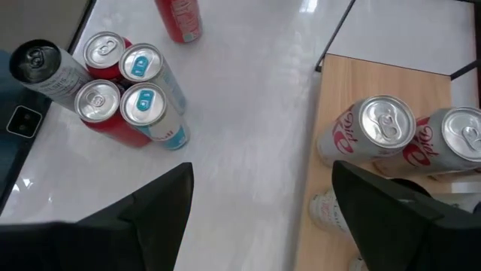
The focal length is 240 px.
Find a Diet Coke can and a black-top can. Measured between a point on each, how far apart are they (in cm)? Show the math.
Diet Coke can: at (441, 150), depth: about 23.2 cm
Black-top can: at (46, 68), depth: about 26.2 cm
Gap across the image: about 41.4 cm
Depth gap = 26.2 - 23.2 = 3.0 cm
Total distance = sqrt(gap across the image^2 + depth gap^2) = sqrt(41.4^2 + 3.0^2) = 41.5 cm
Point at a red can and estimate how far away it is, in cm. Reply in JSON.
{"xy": [98, 98], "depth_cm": 28.6}
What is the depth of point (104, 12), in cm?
46.7
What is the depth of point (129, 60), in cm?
28.7
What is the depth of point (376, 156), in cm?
24.2
